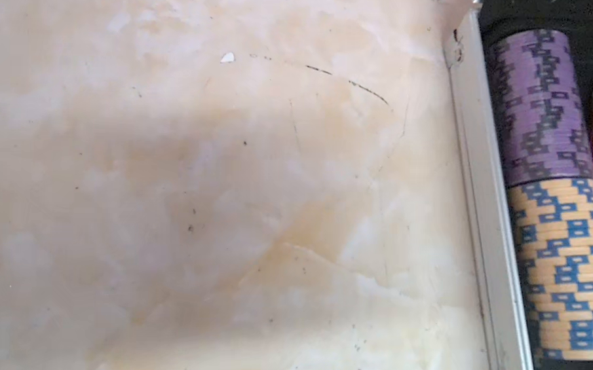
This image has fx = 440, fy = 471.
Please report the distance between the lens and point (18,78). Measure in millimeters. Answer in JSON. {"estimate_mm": 220}
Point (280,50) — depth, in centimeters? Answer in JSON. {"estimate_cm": 23.3}
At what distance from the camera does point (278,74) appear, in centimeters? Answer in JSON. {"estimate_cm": 23.0}
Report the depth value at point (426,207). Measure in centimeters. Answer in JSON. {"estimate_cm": 22.0}
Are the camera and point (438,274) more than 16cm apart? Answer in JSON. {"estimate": true}
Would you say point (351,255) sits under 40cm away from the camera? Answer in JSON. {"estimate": true}
